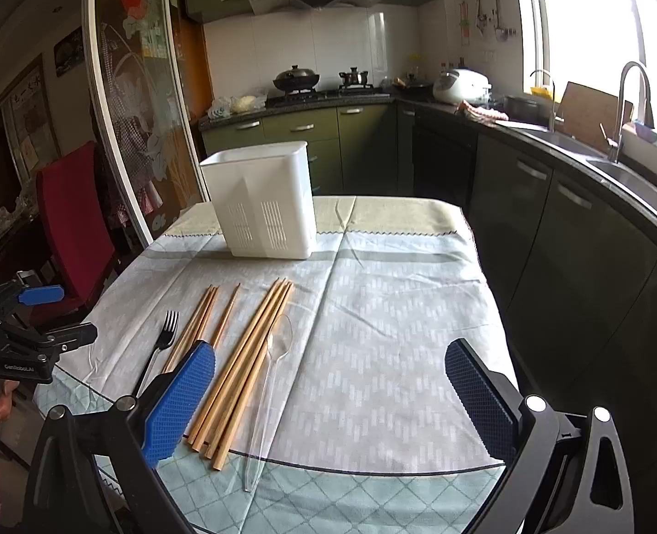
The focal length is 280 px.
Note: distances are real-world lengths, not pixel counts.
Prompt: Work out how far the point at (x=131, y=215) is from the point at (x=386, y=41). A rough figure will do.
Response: 87 in

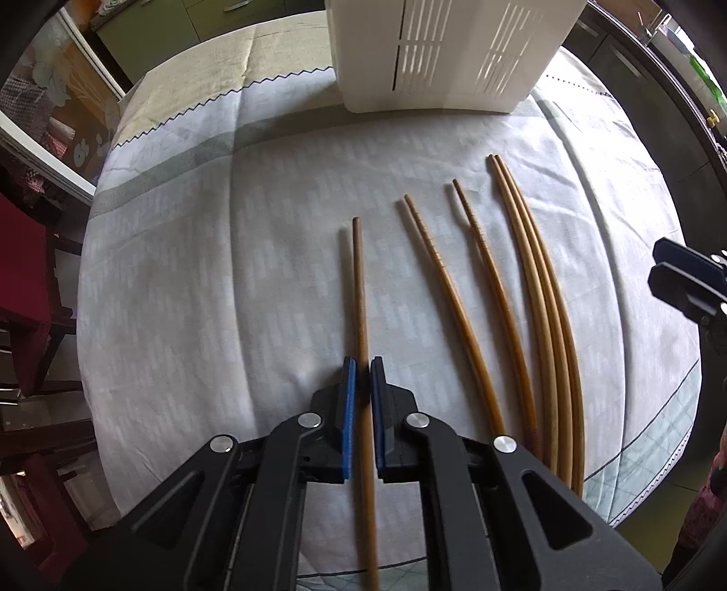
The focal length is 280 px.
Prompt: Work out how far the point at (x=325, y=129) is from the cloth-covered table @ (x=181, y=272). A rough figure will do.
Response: 5 in

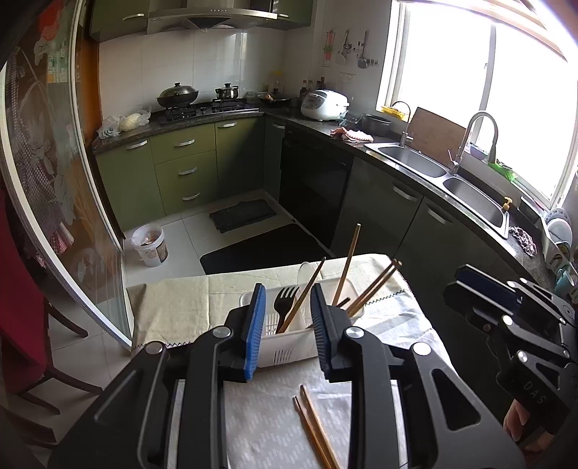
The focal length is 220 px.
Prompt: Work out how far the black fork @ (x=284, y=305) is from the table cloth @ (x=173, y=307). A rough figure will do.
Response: 10 in

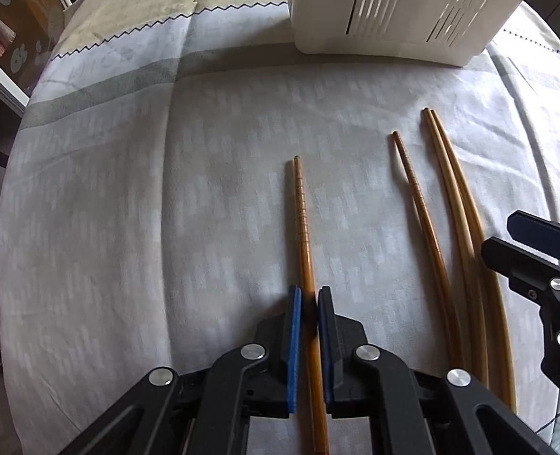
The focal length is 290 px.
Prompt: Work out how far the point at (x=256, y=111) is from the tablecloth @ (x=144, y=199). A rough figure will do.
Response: 3 in

